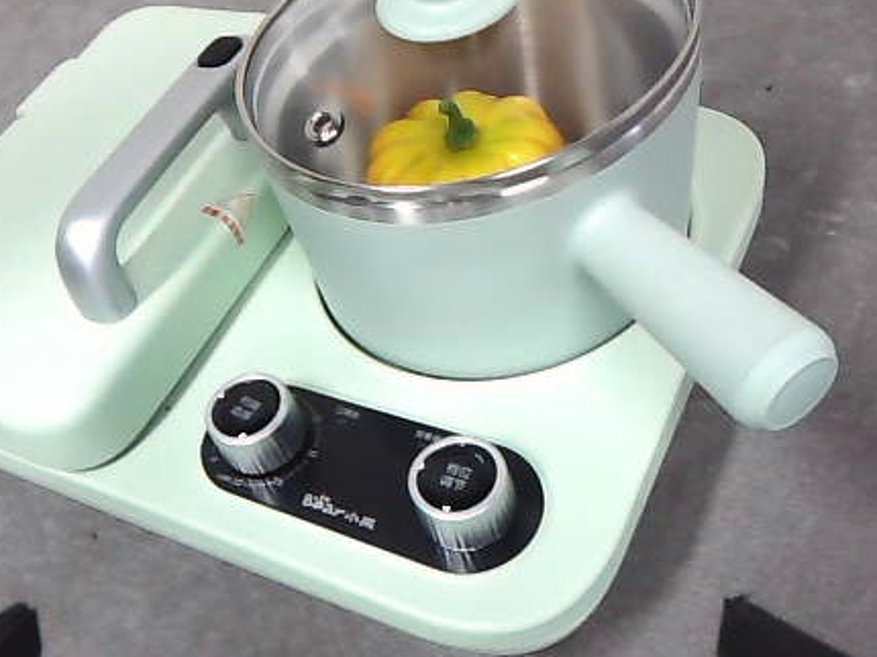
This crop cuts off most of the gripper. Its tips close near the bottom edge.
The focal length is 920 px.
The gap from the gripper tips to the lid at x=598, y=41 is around 10.8 in.
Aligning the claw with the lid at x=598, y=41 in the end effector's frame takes 3.1 in right and 3.0 in up.
